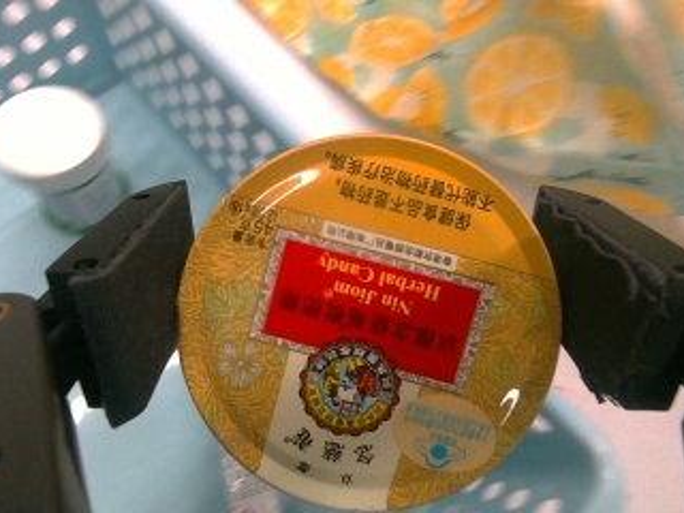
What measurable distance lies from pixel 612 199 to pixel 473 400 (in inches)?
6.87

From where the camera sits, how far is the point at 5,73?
0.676 ft

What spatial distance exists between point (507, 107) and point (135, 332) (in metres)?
0.20

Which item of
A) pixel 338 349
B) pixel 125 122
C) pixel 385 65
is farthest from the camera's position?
pixel 385 65

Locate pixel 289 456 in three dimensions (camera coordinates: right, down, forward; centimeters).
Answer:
(-0.8, 3.2, 7.4)

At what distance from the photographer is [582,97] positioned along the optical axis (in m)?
0.20

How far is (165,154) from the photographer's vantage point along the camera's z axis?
236 millimetres

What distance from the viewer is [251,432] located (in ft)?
0.25

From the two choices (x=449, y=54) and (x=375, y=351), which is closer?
(x=375, y=351)

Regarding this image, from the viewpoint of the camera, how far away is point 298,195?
0.08 m

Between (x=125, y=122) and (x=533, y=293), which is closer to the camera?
(x=533, y=293)

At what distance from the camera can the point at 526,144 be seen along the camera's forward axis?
21.4 centimetres

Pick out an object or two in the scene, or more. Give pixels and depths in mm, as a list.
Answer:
- bag [518,75]: 213 mm
- white-capped bottle [48,140]: 170 mm
- tin [370,321]: 75 mm

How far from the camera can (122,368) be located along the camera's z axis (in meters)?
0.07

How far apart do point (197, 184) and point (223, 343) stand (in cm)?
17.4

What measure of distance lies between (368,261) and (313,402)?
2.4cm

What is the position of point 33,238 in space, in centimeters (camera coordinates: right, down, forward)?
(-14.3, -0.8, 20.9)

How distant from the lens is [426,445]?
2.92 inches
